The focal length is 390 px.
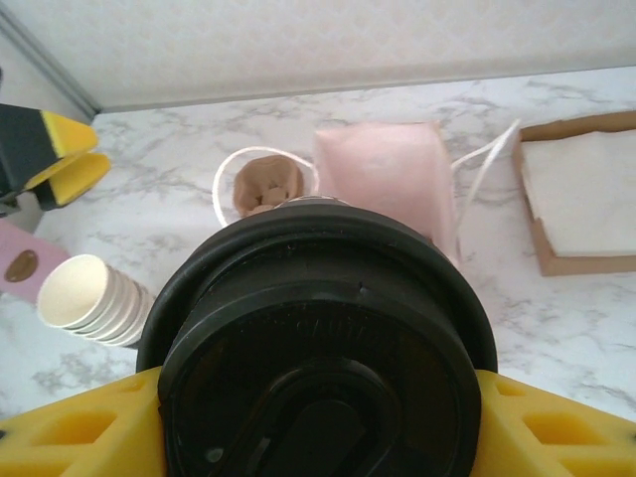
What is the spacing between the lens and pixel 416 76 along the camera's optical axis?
0.73 metres

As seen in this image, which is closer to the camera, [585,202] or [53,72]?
[585,202]

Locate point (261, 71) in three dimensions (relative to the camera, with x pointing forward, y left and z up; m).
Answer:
(0.782, 0.112, 0.343)

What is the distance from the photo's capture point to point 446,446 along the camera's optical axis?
8.0 cm

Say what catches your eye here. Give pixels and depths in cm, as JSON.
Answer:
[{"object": "takeout coffee", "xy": [318, 369], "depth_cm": 7.5}]

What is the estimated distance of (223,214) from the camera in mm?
690

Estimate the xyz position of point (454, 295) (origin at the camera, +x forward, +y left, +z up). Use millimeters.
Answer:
(88, -31, -12)

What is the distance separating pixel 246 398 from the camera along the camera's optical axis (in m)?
0.08

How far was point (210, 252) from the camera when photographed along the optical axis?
8.5 cm

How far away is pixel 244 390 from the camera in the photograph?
7.7 centimetres

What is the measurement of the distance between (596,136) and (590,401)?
35.9cm

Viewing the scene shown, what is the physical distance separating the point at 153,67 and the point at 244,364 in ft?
2.97

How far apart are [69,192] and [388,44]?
0.56 meters

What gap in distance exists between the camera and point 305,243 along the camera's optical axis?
0.09 m

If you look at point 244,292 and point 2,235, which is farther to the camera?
point 2,235

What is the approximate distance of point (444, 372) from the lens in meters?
0.08

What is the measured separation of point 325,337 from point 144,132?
2.970 feet

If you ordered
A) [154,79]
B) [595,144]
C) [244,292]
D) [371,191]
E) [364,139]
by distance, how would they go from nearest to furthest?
[244,292] < [364,139] < [371,191] < [595,144] < [154,79]
